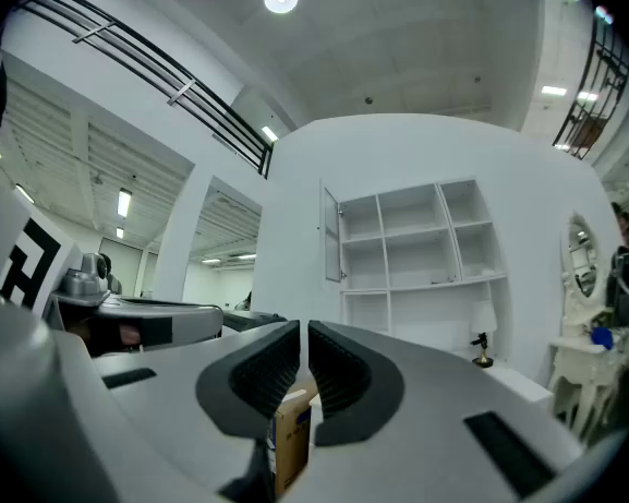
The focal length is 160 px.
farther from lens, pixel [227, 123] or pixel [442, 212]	pixel [227, 123]
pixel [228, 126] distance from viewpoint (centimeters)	200
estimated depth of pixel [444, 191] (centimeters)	92
